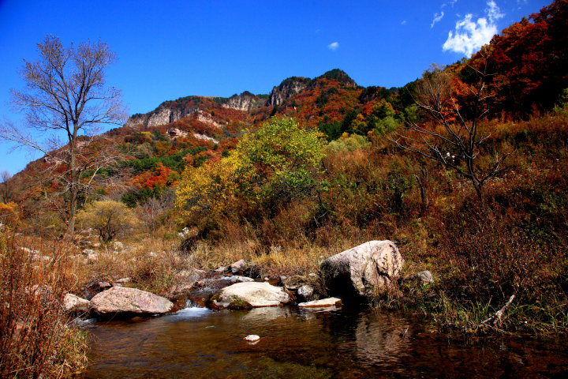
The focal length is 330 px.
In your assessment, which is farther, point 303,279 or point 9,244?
point 303,279

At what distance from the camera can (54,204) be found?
535 inches

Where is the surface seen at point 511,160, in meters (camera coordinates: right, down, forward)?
(6.13, -0.78, 8.97)

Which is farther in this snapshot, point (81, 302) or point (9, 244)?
point (81, 302)

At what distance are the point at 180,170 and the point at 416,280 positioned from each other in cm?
5052

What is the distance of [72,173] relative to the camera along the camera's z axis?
15172mm

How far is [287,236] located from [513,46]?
18773 millimetres

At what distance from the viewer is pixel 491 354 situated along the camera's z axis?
3.21m

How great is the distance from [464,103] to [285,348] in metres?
16.4

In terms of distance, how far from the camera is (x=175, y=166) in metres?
54.9

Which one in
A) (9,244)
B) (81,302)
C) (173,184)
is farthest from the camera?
(173,184)

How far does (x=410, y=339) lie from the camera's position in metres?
3.84

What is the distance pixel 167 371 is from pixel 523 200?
7581 mm

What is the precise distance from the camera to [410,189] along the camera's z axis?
31.2ft

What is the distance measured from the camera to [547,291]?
3.92 metres

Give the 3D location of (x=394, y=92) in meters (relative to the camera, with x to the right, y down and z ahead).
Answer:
(15.79, -13.86, 47.75)

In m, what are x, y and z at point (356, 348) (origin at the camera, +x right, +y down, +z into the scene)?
(0.81, 1.78, 3.72)

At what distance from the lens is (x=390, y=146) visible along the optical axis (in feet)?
41.3

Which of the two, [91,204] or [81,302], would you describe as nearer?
[81,302]

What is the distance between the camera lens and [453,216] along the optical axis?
782 centimetres

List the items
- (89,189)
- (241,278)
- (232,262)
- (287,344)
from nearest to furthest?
(287,344)
(241,278)
(232,262)
(89,189)

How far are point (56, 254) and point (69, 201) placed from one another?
15.1 metres

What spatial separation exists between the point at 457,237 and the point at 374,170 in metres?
6.01
